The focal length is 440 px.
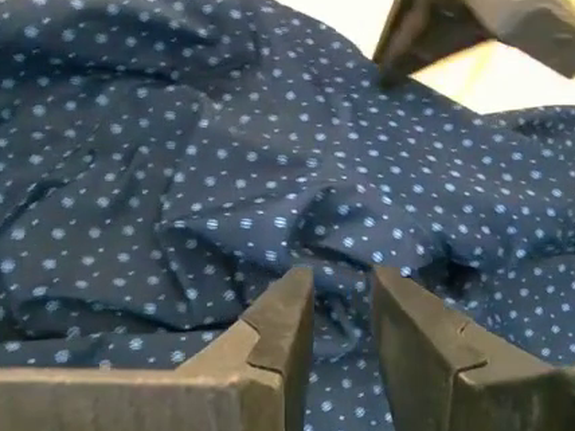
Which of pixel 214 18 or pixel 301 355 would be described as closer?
pixel 301 355

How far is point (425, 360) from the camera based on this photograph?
7.4 cm

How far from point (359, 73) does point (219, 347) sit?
23.8 cm

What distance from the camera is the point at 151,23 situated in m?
0.22

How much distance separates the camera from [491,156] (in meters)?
0.28

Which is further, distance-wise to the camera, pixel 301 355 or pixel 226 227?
pixel 226 227

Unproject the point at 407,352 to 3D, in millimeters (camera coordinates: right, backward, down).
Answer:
(23, -81, 26)

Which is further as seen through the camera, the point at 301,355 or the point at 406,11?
the point at 406,11

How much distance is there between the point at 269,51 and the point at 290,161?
0.07m

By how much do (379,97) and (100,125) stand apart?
16.3cm

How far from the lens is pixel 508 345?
0.07 m

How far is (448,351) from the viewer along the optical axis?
65mm

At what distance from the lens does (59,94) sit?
0.23m

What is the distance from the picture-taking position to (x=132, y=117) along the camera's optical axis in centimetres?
23.2

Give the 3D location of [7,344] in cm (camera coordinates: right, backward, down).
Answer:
(-11.9, -18.9, 5.5)

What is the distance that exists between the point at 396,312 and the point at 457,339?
0.063 ft

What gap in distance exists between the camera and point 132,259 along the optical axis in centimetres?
21.0

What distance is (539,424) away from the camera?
44 mm

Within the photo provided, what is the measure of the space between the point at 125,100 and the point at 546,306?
26.8 cm

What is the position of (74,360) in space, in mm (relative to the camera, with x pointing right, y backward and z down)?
(-90, -189, 62)

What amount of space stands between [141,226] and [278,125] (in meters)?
0.09
